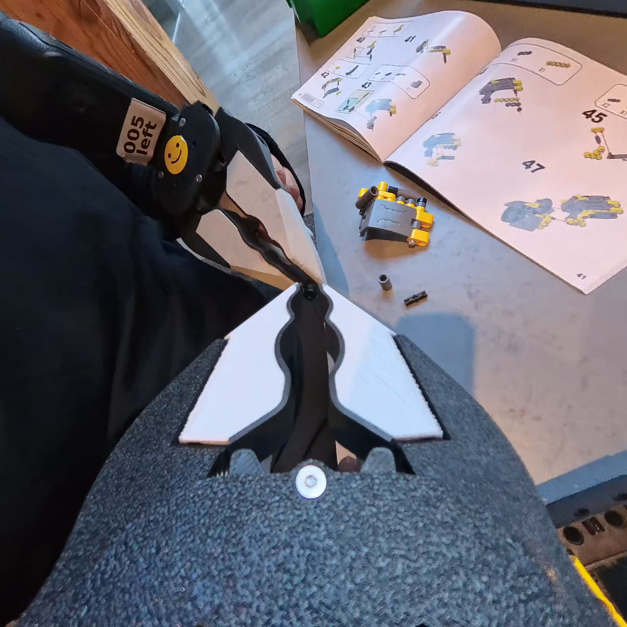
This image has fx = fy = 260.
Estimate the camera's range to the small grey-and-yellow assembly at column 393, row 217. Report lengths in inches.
About 7.7 inches
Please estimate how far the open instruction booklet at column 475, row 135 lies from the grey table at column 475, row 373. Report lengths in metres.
About 0.175 metres
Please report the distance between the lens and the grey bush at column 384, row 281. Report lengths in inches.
About 7.5 inches
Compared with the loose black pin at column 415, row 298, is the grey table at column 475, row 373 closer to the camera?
Yep
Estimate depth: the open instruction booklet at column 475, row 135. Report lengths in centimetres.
About 19.8 centimetres
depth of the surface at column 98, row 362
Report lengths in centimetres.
About 18.8 centimetres
